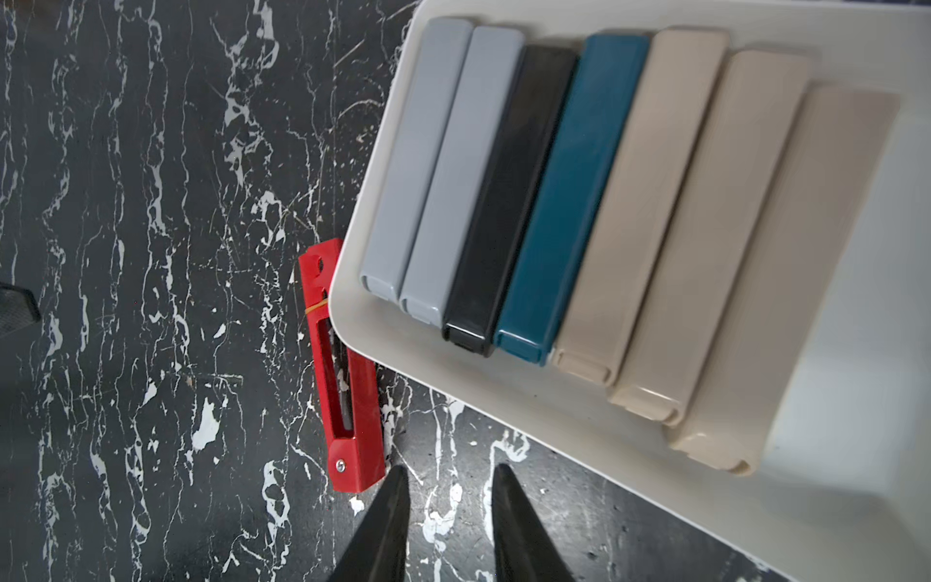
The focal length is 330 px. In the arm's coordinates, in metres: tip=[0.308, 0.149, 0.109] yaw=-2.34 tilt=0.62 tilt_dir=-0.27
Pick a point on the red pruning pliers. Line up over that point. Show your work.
Red pruning pliers: pixel (348, 383)
Where the gripper would land: (495, 422)
Error right in the image ≈ -0.098 m
Error up in the image ≈ 0.005 m
Image right, in the arm's axes = (cos(yaw), sin(yaw)) = (cos(-2.34), sin(-2.34)) = (-0.696, -0.718)
Image up, in the arm's axes = (-sin(yaw), cos(yaw)) = (0.718, -0.696)
Move = error right × image right + error up × image up = -0.098 × (-0.696, -0.718) + 0.005 × (0.718, -0.696) = (0.072, 0.067) m
Goal = tip + move = (0.308, 0.149) + (0.072, 0.067) = (0.380, 0.216) m
Distance to move = √(0.072² + 0.067²) = 0.098 m
Lined up before the move (within 0.02 m)? 0.098 ≥ 0.02, so no
